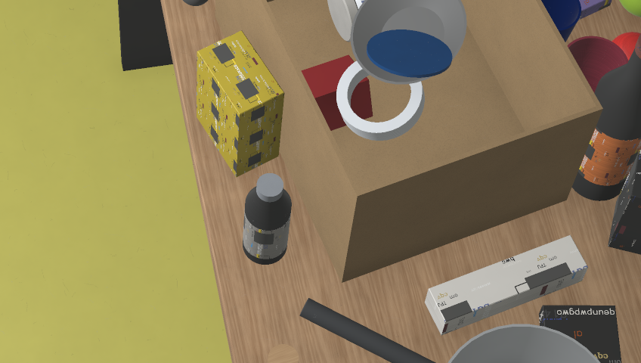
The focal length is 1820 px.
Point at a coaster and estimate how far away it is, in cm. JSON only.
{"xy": [409, 53], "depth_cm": 209.8}
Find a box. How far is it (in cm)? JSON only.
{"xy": [506, 284], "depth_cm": 211.6}
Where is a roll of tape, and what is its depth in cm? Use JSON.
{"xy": [376, 128], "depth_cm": 213.0}
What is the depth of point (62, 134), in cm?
319.7
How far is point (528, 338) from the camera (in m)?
2.036
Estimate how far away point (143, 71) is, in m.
3.269
